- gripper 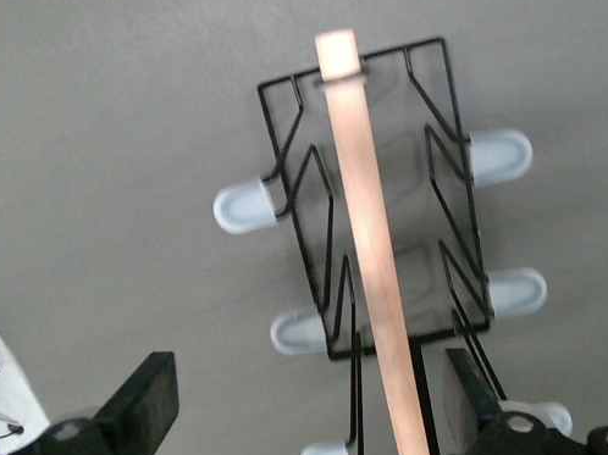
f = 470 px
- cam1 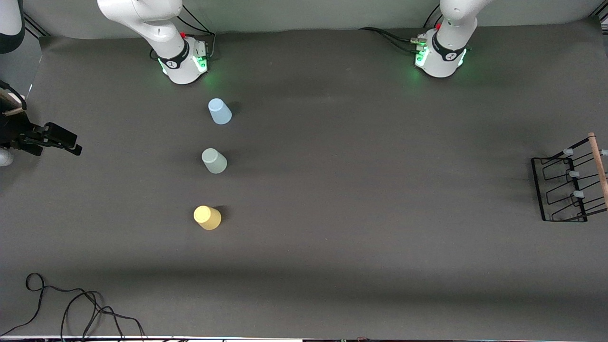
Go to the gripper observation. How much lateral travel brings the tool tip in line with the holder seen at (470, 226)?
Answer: right 106 millimetres
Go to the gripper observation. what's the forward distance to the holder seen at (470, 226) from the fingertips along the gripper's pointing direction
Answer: 193 millimetres
